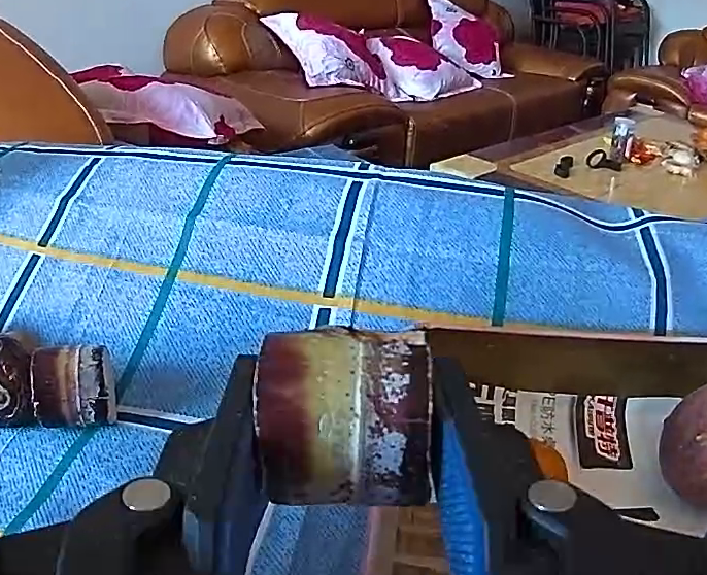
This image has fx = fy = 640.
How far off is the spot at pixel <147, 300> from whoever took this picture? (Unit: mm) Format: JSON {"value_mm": 300}
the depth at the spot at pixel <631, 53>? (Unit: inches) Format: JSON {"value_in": 140.3}
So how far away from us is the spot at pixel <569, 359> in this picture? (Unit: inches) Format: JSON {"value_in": 9.8}
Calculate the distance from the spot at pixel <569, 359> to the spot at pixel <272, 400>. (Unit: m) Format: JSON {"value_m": 0.177}
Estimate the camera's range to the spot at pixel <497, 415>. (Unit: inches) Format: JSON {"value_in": 10.1}
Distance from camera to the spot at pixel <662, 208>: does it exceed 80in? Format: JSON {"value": false}
